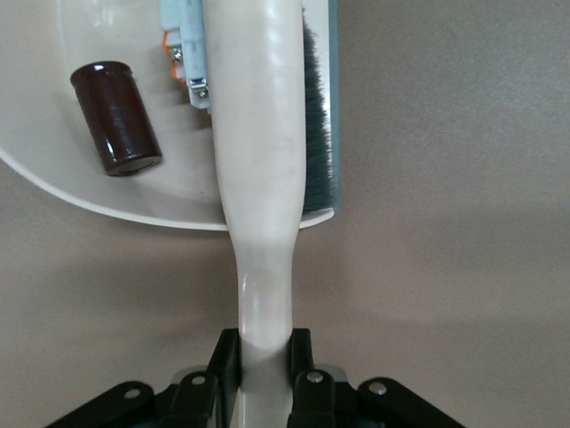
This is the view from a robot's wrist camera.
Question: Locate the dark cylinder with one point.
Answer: (117, 119)

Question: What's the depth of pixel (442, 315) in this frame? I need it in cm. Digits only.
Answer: 19.0

